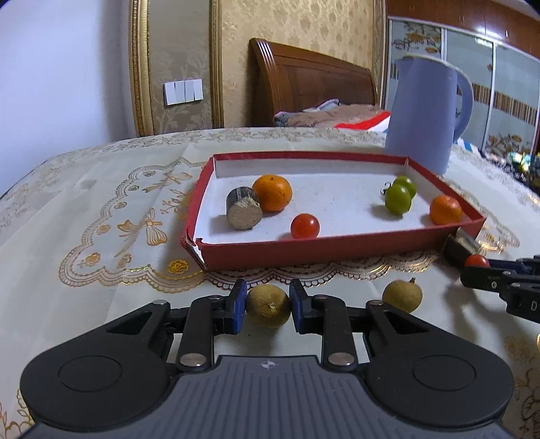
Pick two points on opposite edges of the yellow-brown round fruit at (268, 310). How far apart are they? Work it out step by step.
True size ~ 2.4 cm
Opposite edges: (267, 328), (270, 284)
Size in the image = sqrt((270 - 267)**2 + (328 - 284)**2) = 44 px
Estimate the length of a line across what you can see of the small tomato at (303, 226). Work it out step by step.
True size ~ 2.7 cm
Opposite edges: (290, 226), (320, 226)
Size in the image = 320 - 290 = 30 px
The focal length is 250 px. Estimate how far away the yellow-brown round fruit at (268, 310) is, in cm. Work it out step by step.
Depth = focal length * true size / size in the image = 250 * 2.4 / 44 = 13.6 cm
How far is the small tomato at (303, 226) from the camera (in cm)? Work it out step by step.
Depth = focal length * true size / size in the image = 250 * 2.7 / 30 = 22.5 cm
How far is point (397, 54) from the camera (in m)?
2.577
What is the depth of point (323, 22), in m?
1.373
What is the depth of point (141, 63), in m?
0.651
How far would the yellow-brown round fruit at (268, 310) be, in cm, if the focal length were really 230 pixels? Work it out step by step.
Depth = focal length * true size / size in the image = 230 * 2.4 / 44 = 12.5 cm
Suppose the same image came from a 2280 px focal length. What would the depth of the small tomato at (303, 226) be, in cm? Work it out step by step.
Depth = focal length * true size / size in the image = 2280 * 2.7 / 30 = 205.2 cm
